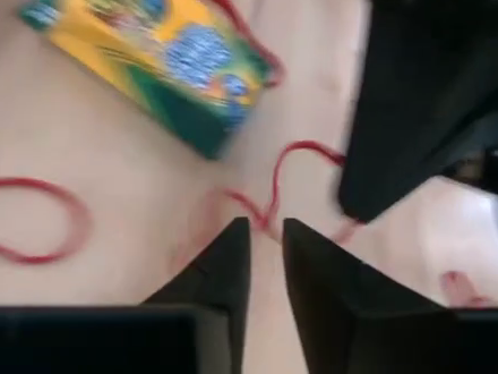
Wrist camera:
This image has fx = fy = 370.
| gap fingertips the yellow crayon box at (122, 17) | 5.0 in |
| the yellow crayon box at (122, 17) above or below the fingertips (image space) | above |
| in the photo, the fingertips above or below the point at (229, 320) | above |
